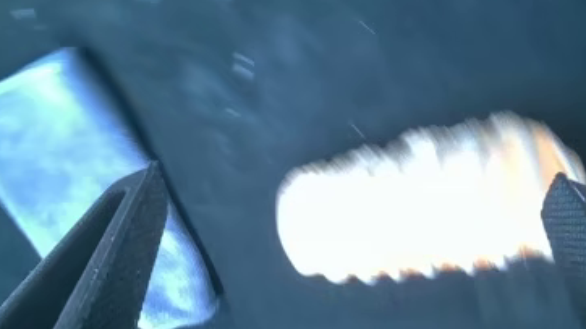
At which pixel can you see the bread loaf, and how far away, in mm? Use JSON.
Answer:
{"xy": [424, 217], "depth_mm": 230}

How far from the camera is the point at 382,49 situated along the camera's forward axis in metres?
0.237

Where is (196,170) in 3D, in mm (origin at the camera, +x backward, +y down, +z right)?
(-304, 4, -54)

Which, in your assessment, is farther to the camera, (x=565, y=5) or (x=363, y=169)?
(x=363, y=169)

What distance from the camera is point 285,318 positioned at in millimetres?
337

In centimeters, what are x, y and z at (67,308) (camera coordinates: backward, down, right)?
(-8.3, 2.3, -3.6)

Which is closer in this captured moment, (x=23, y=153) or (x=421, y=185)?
(x=421, y=185)

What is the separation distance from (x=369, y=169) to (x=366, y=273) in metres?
0.060

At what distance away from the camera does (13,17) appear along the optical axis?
294 mm

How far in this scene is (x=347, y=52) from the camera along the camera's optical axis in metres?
0.243

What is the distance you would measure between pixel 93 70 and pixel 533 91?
219 millimetres

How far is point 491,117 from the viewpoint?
23.5cm

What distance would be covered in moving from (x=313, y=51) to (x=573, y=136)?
0.400 feet

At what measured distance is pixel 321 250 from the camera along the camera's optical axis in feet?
0.873

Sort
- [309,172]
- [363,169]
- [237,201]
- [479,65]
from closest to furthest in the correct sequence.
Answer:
[479,65] < [363,169] < [309,172] < [237,201]

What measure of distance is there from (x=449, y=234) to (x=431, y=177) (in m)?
0.027

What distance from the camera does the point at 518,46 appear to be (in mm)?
217

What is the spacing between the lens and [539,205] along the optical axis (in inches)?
8.39
